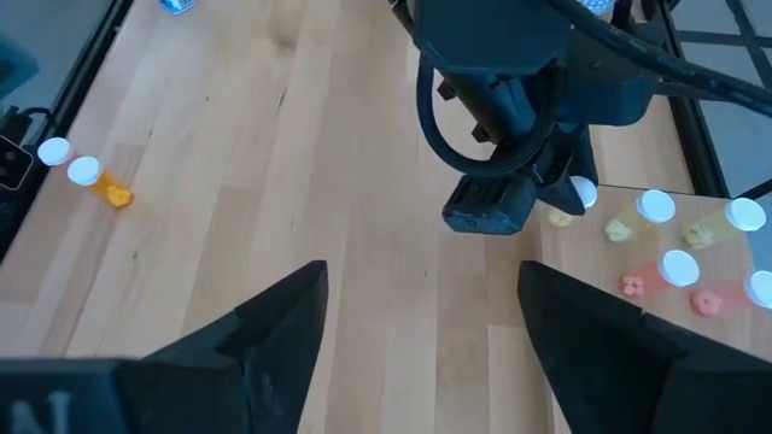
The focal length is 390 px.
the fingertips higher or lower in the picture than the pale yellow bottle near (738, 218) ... Lower.
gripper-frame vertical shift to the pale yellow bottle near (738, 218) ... 5.5 centimetres down.
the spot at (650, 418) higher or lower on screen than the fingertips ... Lower.
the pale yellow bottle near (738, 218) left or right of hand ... Right.
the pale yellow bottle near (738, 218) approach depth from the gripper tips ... 19.2 centimetres.
